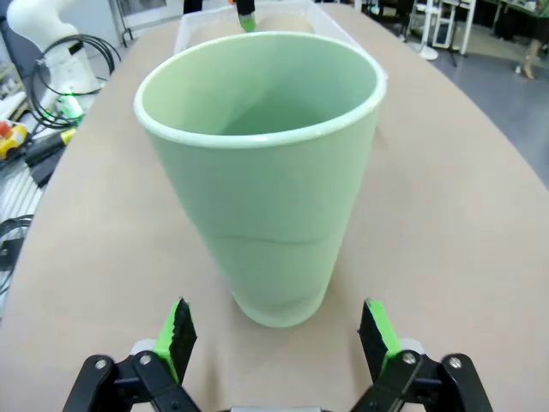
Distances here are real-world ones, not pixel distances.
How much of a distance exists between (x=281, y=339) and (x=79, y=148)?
1.172 feet

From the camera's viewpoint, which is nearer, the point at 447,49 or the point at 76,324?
the point at 76,324

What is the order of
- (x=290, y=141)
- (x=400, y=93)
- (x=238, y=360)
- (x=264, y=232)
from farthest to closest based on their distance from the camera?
(x=400, y=93), (x=238, y=360), (x=264, y=232), (x=290, y=141)

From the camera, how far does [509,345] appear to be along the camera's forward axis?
17.2cm

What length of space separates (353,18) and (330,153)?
0.747 metres

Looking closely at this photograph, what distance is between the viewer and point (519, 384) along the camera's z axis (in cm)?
15.1

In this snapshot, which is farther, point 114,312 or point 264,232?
point 114,312

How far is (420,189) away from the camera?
0.898 ft

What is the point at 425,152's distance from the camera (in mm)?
307

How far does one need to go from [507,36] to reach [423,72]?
4.999 m

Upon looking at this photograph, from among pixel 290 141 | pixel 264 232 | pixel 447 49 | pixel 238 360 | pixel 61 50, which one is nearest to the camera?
pixel 290 141

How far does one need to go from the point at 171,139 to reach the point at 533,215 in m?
0.340

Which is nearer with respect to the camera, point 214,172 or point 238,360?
point 214,172

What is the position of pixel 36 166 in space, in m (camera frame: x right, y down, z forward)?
(-0.572, -0.120, 0.583)

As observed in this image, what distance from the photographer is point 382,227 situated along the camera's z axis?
0.819ft

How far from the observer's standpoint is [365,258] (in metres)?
0.232

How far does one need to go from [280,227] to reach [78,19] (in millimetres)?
4266

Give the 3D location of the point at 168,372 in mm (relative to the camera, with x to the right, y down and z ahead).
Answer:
(-34, 49, 85)

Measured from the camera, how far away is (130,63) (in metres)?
0.539

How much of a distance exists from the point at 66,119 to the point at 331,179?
0.787 meters

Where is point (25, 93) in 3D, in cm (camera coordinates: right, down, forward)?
(-90.0, -44.2, 79.4)

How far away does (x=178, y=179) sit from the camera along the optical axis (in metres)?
0.098

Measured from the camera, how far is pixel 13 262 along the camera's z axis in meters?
0.402
